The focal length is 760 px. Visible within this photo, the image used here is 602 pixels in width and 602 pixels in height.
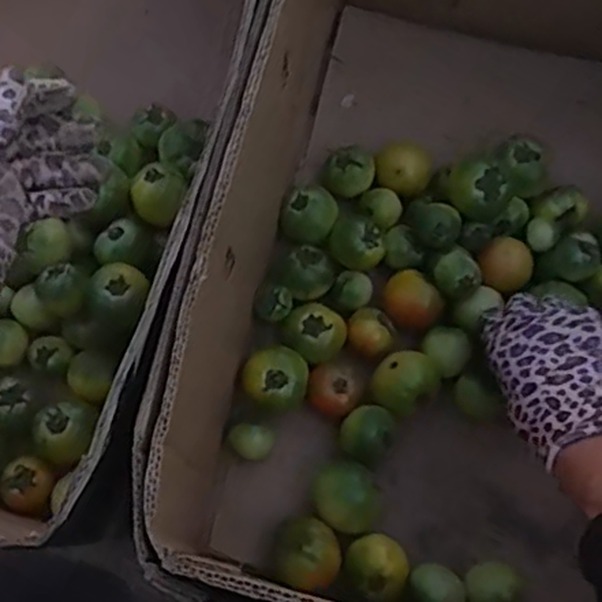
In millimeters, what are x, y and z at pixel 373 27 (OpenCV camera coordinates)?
(64, -243, 685)

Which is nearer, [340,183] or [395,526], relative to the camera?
[395,526]

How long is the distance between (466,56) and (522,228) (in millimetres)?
182

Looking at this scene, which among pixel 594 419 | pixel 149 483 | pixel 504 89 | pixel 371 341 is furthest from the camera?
pixel 504 89

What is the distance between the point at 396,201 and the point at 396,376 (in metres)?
0.144

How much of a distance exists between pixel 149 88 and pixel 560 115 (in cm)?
35.9

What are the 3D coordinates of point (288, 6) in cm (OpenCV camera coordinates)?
(-1.1, -25.7, 66.6)

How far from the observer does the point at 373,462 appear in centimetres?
53.6

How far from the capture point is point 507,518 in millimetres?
556

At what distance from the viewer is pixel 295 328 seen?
22.35 inches

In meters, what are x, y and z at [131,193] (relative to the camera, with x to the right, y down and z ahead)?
(-0.128, -0.081, 0.566)

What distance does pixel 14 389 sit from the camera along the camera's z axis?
53.9 cm

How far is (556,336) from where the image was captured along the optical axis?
0.490 meters

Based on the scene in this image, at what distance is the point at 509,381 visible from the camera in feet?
1.610

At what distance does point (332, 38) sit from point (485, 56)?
0.138m

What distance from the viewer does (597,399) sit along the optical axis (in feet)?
1.490

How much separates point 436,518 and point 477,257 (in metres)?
0.202

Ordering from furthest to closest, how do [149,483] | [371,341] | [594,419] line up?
[371,341], [594,419], [149,483]

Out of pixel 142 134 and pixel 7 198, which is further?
pixel 142 134

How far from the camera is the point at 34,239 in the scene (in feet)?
1.797

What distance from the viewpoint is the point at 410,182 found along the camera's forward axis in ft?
1.996

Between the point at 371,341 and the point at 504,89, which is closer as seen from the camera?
the point at 371,341

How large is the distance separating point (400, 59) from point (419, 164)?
12.7 cm
